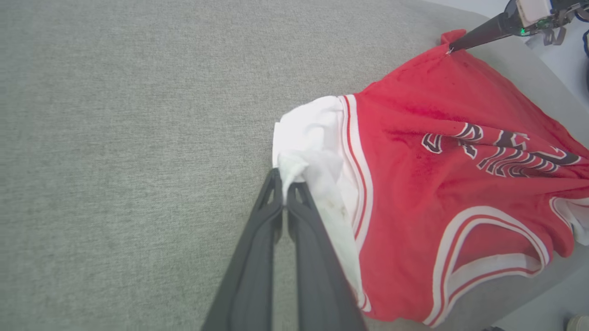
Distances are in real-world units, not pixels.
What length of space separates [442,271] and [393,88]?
159mm

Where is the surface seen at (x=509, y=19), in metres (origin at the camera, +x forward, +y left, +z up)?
(0.239, -0.244, 0.158)

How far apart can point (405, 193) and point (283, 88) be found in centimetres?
13.7

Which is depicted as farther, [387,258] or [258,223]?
[387,258]

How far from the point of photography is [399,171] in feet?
0.615

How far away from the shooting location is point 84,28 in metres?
0.190

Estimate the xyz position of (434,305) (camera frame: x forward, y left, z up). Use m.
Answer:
(0.159, -0.102, -0.107)

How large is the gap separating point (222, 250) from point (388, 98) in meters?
0.187

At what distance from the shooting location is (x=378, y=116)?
0.643 feet

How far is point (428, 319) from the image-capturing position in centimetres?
15.8

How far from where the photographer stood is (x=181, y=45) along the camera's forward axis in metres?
0.203

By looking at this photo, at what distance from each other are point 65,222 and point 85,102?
0.087 metres

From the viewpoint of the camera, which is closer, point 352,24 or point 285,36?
point 285,36

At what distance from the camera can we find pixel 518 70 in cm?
36.5

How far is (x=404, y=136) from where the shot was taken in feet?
0.655

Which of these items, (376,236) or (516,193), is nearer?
(376,236)

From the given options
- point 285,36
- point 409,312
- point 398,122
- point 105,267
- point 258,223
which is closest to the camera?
point 258,223

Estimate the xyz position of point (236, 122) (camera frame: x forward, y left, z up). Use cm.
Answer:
(18.0, 4.5, 2.8)

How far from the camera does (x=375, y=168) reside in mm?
180

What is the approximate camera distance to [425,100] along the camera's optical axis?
210 millimetres

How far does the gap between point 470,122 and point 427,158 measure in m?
0.062

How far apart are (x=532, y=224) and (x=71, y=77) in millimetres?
428

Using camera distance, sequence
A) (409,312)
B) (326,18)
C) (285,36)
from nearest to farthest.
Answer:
1. (409,312)
2. (285,36)
3. (326,18)
